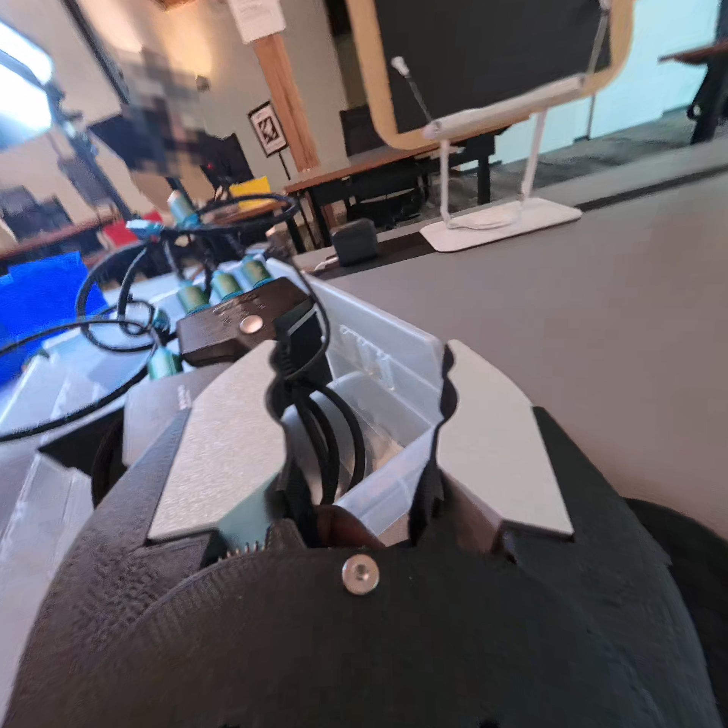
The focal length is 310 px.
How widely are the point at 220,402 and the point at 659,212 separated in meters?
0.585

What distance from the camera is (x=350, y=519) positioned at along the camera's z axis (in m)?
0.137

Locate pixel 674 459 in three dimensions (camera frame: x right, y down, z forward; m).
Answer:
(0.174, 0.054, 0.171)

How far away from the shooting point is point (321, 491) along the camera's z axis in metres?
0.205

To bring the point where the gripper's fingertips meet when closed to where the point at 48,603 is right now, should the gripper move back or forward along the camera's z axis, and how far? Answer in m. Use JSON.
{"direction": "back", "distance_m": 0.093}

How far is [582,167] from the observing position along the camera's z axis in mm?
3127

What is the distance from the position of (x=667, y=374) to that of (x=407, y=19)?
0.487 m

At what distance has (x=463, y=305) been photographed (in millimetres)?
351

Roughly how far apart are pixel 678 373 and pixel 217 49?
6581 millimetres

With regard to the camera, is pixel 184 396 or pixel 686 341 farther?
pixel 686 341

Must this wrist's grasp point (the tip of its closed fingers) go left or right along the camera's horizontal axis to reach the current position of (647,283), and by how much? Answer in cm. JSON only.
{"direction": "right", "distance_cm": 27.9}

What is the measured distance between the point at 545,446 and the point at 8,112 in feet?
2.989

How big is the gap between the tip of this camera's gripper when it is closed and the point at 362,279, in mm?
362

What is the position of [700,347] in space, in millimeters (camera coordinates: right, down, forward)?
(249, -12, 225)

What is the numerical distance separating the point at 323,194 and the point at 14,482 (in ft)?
5.661

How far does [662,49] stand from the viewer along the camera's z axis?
3526mm

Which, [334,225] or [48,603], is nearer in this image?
[48,603]

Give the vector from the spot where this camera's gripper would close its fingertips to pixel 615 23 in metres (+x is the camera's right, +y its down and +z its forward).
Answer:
(0.316, -0.418, 0.239)

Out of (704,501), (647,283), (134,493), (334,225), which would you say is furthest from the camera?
(334,225)

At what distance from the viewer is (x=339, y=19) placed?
15.459 feet

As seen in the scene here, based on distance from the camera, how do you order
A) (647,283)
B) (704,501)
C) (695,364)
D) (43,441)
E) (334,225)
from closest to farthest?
(704,501) → (43,441) → (695,364) → (647,283) → (334,225)

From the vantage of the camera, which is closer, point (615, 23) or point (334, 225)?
point (615, 23)

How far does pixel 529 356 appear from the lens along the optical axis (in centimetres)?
26.1

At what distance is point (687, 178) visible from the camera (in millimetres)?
477

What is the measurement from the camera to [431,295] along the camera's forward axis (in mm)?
387

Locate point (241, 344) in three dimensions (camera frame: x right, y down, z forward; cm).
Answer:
(-8.3, -1.3, 20.6)

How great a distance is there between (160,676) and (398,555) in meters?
0.035
